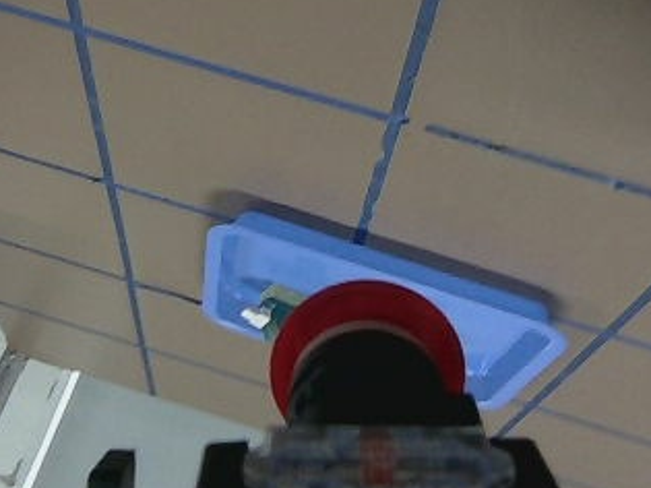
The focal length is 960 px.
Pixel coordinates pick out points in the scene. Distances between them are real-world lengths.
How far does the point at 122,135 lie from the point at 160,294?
364 mm

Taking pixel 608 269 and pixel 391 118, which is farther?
pixel 608 269

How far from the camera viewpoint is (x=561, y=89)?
0.593 meters

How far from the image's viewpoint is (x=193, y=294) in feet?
3.618

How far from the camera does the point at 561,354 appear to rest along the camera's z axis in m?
0.962

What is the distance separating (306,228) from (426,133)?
0.709 ft

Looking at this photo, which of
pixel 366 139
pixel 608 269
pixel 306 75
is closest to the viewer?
pixel 306 75

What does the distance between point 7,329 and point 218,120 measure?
0.849 m

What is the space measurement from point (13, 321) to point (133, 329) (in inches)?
9.45

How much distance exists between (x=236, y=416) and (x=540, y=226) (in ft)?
2.867

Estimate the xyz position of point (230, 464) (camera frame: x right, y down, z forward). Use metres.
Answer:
(-0.015, 0.033, 0.150)

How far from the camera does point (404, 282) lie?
862 mm

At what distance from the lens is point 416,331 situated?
19.3 centimetres

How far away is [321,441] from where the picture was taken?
144 millimetres

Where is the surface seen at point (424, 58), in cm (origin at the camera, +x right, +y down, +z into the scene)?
(6.3, -11.8, 60.1)

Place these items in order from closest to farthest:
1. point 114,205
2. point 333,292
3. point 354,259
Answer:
point 333,292
point 354,259
point 114,205

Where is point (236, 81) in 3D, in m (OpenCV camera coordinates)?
(-0.064, -0.117, 0.682)

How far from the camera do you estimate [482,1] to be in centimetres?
54.0

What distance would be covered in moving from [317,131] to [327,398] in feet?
1.831

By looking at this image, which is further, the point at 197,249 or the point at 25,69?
the point at 197,249

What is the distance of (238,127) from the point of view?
2.422 feet

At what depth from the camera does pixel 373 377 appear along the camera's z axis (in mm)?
172

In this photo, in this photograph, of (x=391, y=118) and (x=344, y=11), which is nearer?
(x=344, y=11)
